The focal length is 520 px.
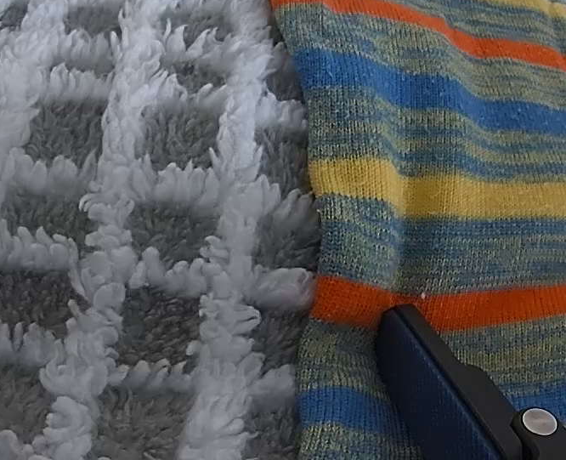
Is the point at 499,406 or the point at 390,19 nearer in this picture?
the point at 499,406

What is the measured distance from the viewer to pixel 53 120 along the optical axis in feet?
0.327

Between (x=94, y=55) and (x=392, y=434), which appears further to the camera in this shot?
(x=94, y=55)

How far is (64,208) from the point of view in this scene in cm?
9.1

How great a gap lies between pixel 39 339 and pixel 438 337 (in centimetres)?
6.7

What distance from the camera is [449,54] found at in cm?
13.4

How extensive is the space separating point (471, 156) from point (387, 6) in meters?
0.053

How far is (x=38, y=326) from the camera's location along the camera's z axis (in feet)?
0.260

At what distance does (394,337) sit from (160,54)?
0.081 meters

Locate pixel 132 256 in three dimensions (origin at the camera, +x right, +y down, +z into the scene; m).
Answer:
(-0.026, 0.005, 0.090)

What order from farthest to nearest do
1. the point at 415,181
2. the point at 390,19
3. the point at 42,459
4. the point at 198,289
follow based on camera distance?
the point at 390,19
the point at 415,181
the point at 198,289
the point at 42,459

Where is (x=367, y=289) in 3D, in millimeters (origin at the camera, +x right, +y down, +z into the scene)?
(16, 11, 98)

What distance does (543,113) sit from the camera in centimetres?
13.4

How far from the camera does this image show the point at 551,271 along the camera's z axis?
0.108m

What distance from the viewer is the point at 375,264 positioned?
3.92 inches

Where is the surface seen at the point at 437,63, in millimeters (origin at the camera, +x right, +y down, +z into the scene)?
(42, -41, 129)

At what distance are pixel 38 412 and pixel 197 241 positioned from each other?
0.136 ft

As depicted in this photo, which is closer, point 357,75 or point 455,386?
point 455,386

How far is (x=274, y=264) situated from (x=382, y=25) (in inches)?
2.99

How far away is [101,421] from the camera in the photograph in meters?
0.075

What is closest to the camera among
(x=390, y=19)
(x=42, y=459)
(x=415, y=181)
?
(x=42, y=459)

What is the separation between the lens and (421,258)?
10.3cm

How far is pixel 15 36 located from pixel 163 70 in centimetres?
3.8
